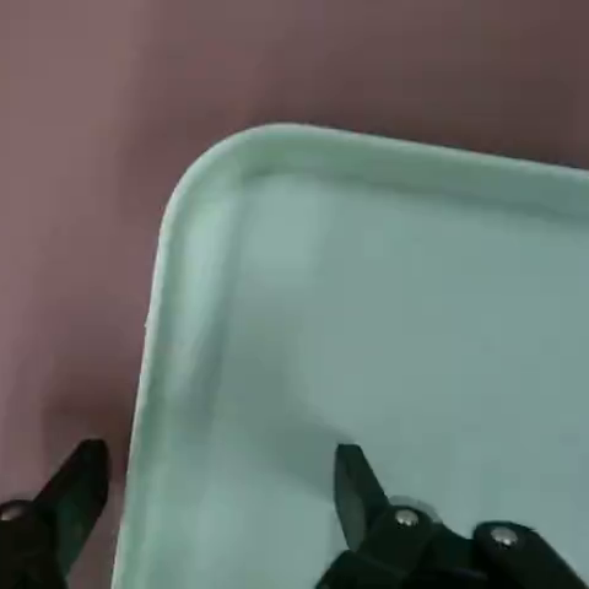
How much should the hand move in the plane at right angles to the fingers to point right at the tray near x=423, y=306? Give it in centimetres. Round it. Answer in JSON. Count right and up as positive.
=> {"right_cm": 6, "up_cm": 5}
